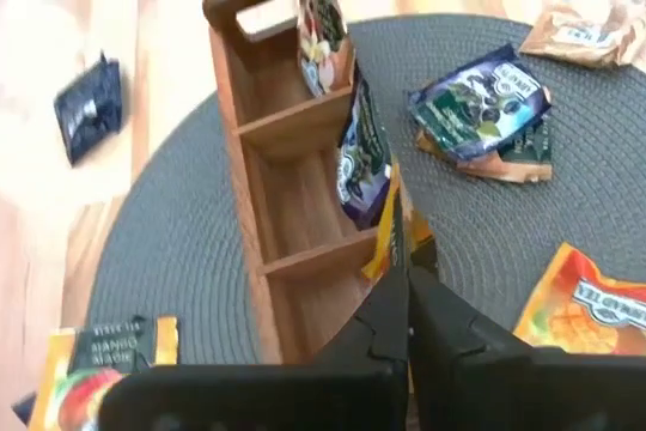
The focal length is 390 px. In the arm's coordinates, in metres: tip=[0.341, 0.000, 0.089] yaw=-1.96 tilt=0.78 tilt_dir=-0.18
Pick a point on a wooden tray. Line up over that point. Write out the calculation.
Wooden tray: at (300, 305)
Where the gripper would land: (426, 326)
Gap right in the image ~ -0.062 m
Gap up in the image ~ 0.010 m
Image right, in the arm's axes = (cos(yaw), sin(yaw)) = (cos(-1.96), sin(-1.96)) = (-0.379, -0.925)
Image up, in the arm's axes = (-sin(yaw), cos(yaw)) = (0.925, -0.379)
Move = gap right * image right + gap up * image up = -0.062 * (-0.379, -0.925) + 0.010 * (0.925, -0.379) = (0.033, 0.054) m
New position = tip + move = (0.341, 0.000) + (0.033, 0.054) = (0.374, 0.054) m
Length of the move = sqrt(0.033**2 + 0.054**2) = 0.063 m
Lined up to begin with (within 0.02 m)? 0.063 >= 0.02, so no
